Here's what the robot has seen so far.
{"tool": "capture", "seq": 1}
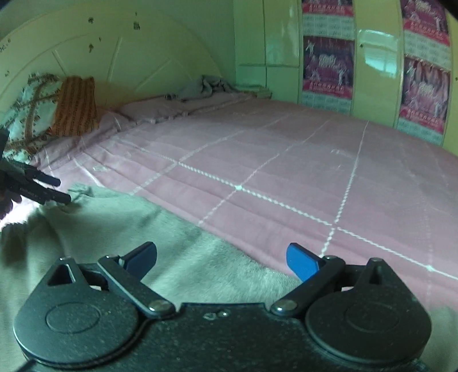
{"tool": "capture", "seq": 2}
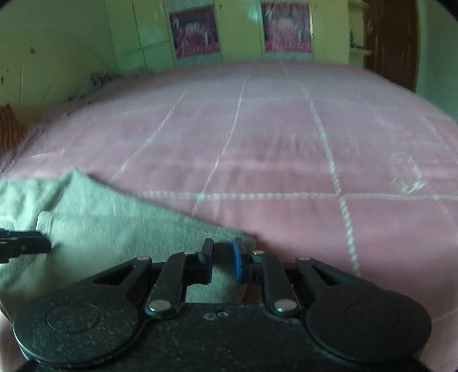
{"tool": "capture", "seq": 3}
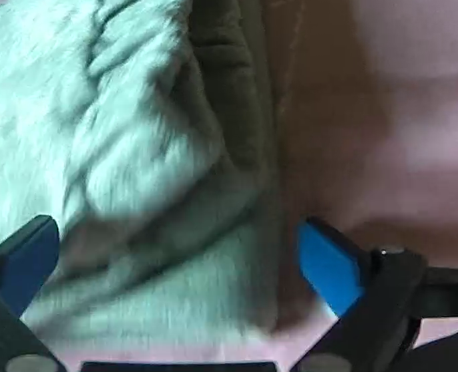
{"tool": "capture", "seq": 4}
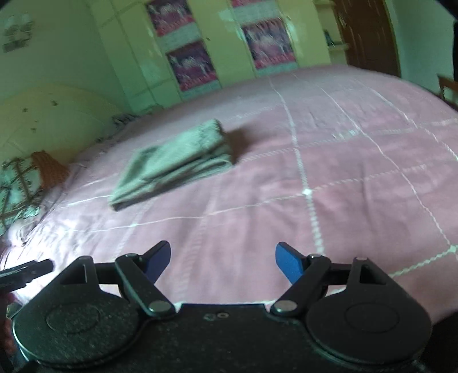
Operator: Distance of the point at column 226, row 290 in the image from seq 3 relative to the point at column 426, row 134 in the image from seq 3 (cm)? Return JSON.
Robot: {"answer_cm": 9}
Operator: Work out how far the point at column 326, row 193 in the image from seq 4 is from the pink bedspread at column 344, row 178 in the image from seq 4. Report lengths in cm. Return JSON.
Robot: {"answer_cm": 5}
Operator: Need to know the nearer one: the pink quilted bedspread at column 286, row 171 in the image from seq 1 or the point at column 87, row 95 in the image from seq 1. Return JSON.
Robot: {"answer": "pink quilted bedspread at column 286, row 171 in the image from seq 1"}
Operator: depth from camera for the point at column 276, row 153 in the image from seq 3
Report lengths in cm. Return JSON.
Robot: {"answer_cm": 19}
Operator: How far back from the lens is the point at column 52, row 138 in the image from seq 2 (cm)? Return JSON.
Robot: {"answer_cm": 52}
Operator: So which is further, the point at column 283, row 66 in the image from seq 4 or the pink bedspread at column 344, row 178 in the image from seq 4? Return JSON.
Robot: {"answer": "point at column 283, row 66 in the image from seq 4"}
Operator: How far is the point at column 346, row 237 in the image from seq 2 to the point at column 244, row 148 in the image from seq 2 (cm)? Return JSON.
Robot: {"answer_cm": 17}
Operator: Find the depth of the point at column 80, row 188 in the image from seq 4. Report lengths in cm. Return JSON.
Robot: {"answer_cm": 76}
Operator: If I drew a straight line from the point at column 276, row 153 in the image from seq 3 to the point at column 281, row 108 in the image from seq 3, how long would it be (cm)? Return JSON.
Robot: {"answer_cm": 2}
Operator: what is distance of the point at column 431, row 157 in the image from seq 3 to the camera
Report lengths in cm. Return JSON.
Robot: {"answer_cm": 16}
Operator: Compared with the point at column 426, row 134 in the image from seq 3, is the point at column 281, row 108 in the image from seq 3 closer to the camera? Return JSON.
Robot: {"answer": false}
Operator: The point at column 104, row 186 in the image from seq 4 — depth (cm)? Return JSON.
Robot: {"answer_cm": 63}
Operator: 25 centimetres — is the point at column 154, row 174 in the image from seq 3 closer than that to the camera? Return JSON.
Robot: {"answer": true}
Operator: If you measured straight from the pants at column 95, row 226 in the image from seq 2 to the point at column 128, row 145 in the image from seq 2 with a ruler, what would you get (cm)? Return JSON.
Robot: {"answer_cm": 21}
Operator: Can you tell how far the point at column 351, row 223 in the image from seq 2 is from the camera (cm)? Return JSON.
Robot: {"answer_cm": 17}
